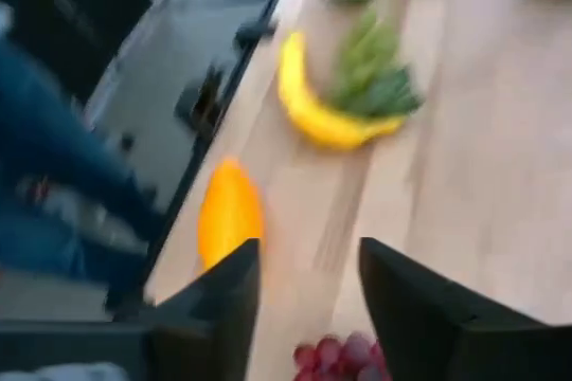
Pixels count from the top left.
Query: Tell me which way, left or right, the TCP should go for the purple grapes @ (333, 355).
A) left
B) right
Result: B)
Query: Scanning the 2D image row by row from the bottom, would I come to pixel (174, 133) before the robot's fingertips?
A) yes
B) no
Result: B)
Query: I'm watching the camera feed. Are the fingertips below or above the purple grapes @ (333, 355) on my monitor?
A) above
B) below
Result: A)
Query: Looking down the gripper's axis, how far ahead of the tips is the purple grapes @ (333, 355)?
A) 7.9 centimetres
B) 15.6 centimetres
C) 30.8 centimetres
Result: A)
